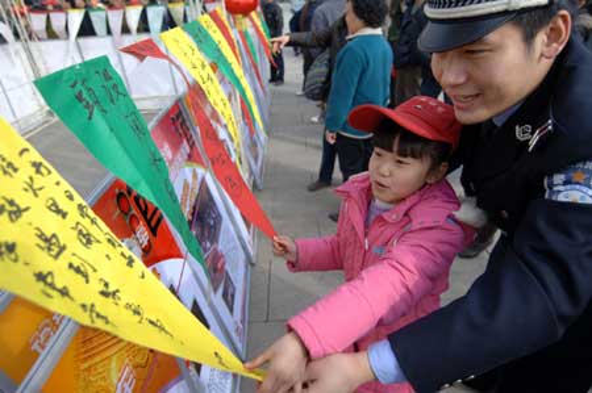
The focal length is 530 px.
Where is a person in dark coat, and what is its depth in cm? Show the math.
Location: (334, 47)
Opposite edges: (319, 32), (325, 187)
Size in pixels = √((325 - 319)² + (187 - 32)²) = 155 px
Physical size ≈ 110.8 cm
Depth = focal length · physical size / size in pixels = 530 · 110.8 / 155 = 378.9 cm
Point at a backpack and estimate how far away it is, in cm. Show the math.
Location: (317, 78)
Opposite edges: (311, 99), (326, 49)
Size in pixels = √((326 - 311)² + (99 - 49)²) = 52 px
Physical size ≈ 36.8 cm
Depth = focal length · physical size / size in pixels = 530 · 36.8 / 52 = 375.1 cm
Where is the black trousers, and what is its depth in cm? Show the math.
Location: (353, 155)
Opposite edges: (353, 138), (353, 174)
Size in pixels = 174 - 138 = 36 px
Physical size ≈ 23.3 cm
Depth = focal length · physical size / size in pixels = 530 · 23.3 / 36 = 343.0 cm
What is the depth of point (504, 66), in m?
1.38
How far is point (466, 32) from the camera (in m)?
1.36
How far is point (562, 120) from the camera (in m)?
1.36
